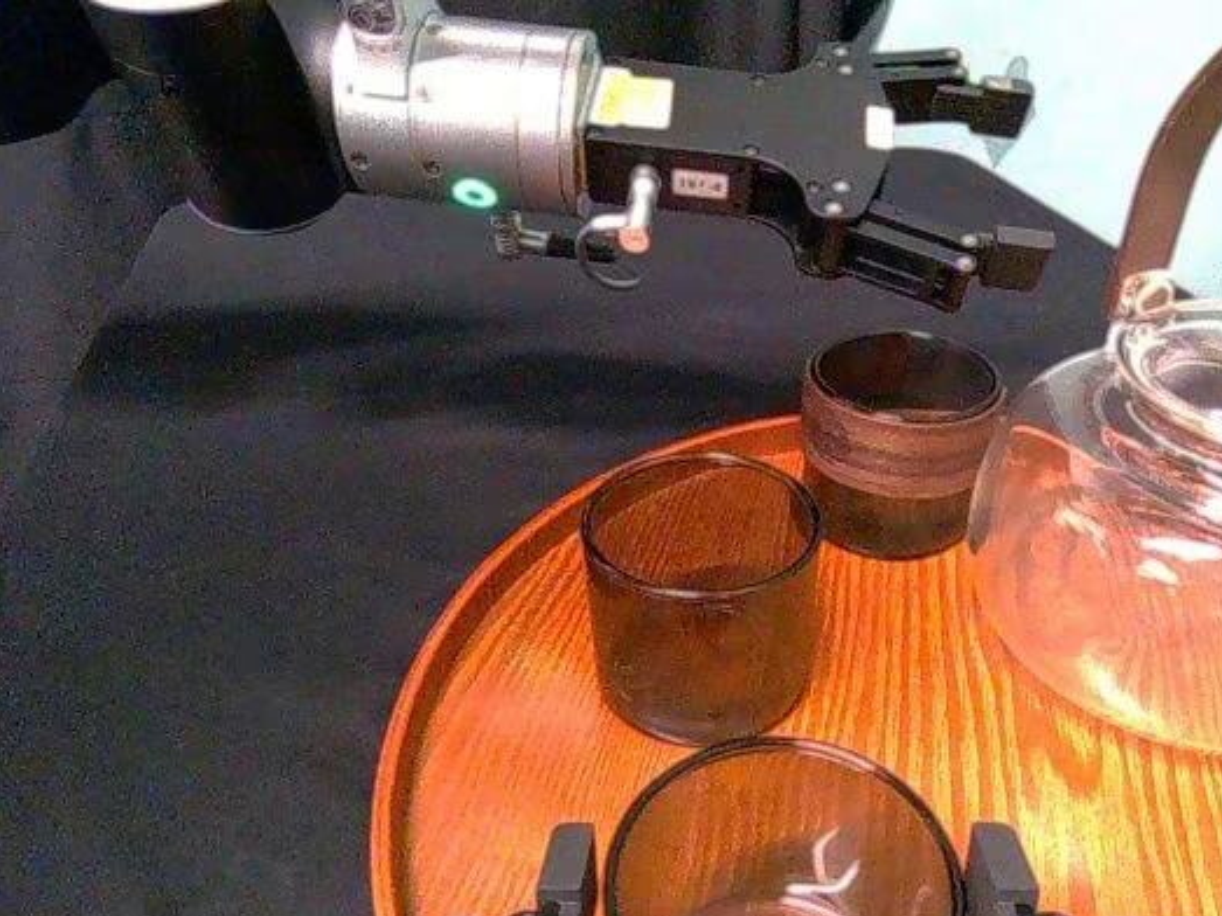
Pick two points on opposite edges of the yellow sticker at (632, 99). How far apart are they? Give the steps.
Actual size ~ 2.4 cm
Edge pixels: (597, 95), (671, 105)
Apparent size = sqrt((671 - 597)**2 + (105 - 95)**2) = 75 px
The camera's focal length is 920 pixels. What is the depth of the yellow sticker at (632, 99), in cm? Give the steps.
Distance = focal length * actual size / apparent size = 920 * 2.4 / 75 = 29.4 cm
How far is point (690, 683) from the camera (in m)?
0.247
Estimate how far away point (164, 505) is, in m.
0.357
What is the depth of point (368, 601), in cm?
31.6
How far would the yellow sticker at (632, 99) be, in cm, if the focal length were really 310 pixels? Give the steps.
Distance = focal length * actual size / apparent size = 310 * 2.4 / 75 = 9.9 cm
